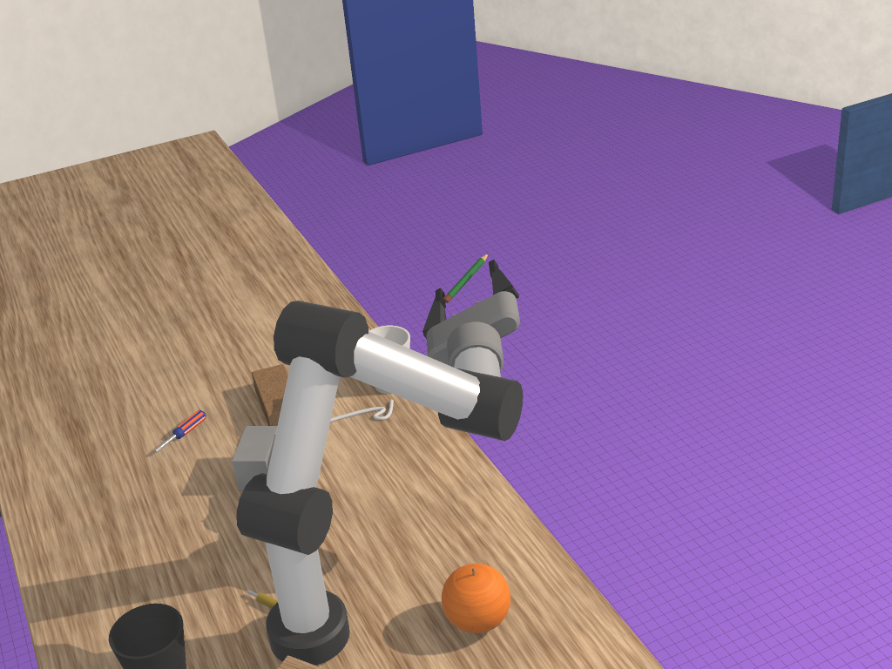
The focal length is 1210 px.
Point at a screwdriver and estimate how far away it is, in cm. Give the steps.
Location: (185, 428)
Opposite edges: (155, 451), (204, 412)
Apparent span = √((204 − 155)² + (451 − 412)²) = 63 px
Real span ≈ 8.8 cm
Depth = focal length × real span ÷ apparent span = 1210 × 8.8 ÷ 63 = 169.0 cm
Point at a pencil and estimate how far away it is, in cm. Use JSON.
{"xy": [465, 279], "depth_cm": 152.5}
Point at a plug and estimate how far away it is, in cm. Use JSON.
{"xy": [264, 598], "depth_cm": 136.6}
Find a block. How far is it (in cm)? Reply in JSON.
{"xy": [253, 453], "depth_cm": 152.7}
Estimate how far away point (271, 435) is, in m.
1.556
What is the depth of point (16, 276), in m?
2.079
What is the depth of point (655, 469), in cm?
279.4
